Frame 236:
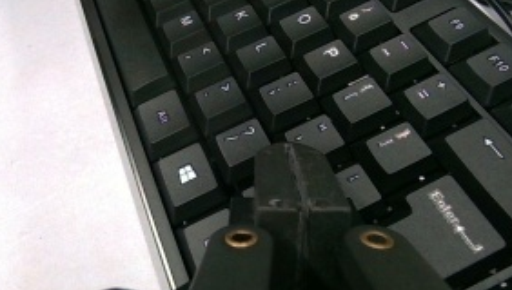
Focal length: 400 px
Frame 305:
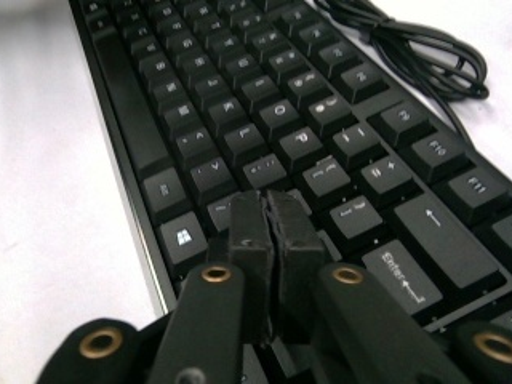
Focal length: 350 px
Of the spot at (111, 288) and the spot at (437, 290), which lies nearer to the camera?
The spot at (437, 290) sits closer.
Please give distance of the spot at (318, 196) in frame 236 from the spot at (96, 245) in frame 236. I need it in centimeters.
Roughly 9.0 cm in a straight line.
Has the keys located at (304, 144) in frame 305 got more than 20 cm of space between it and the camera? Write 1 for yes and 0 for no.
0
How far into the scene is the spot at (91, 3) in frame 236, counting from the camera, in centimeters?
Looks like 17.2 cm.
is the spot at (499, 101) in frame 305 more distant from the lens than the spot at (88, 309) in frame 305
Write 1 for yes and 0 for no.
1
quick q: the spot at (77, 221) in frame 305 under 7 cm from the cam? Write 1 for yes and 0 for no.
0
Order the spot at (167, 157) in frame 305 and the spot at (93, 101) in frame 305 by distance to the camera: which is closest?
The nearer one is the spot at (167, 157) in frame 305.
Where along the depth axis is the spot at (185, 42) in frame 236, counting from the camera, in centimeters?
Its depth is about 14.6 cm.
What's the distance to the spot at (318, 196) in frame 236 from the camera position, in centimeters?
Around 7.2 cm.
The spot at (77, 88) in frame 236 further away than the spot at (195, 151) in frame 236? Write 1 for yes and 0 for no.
1
